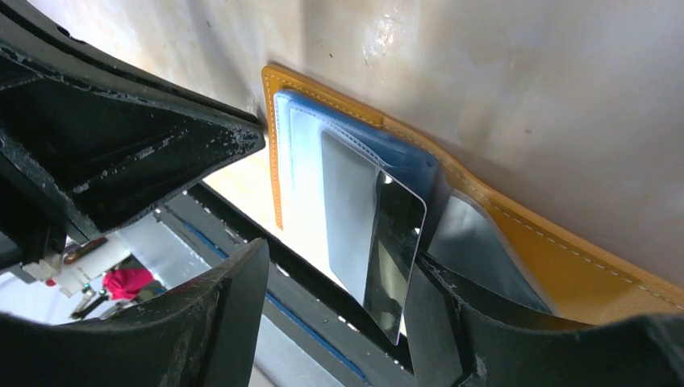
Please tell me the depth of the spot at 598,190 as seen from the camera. 9 centimeters
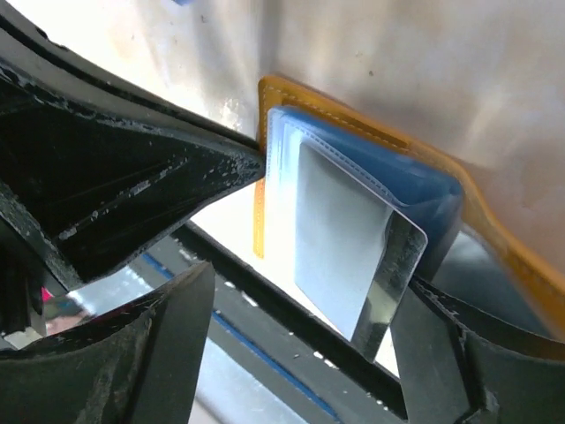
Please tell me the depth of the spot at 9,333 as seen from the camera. 11 centimeters
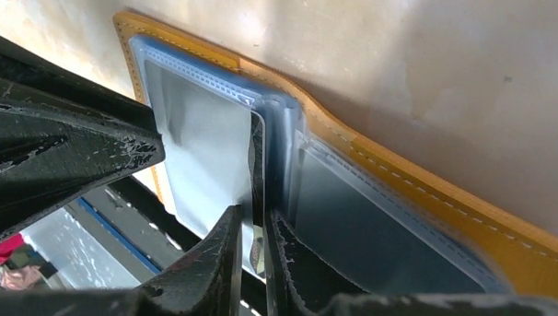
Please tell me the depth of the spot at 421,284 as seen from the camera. 11 centimeters
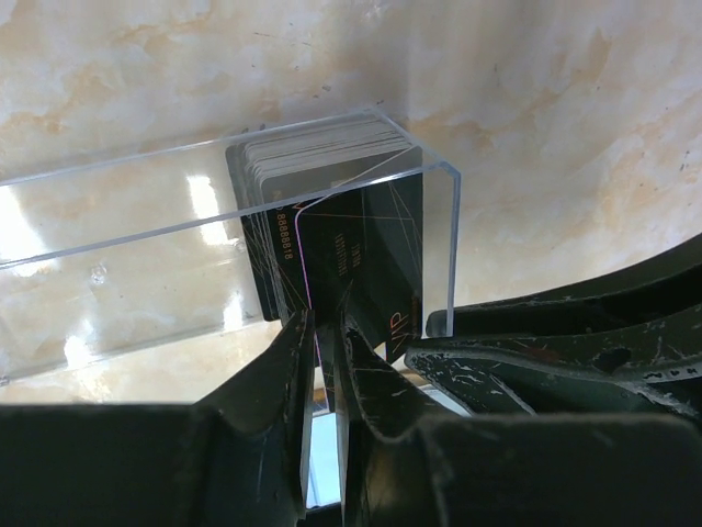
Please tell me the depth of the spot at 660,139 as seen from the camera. 23 centimeters
